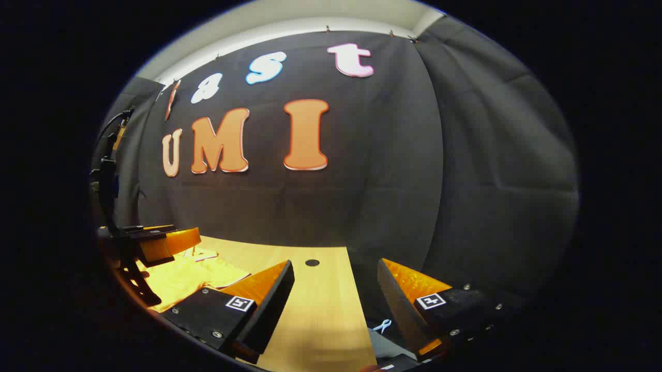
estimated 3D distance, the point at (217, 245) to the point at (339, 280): 23.1 in
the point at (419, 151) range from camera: 22.5 in
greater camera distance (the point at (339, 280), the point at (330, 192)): the point at (330, 192)
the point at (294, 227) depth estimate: 26.5 in
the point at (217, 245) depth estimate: 24.0 in
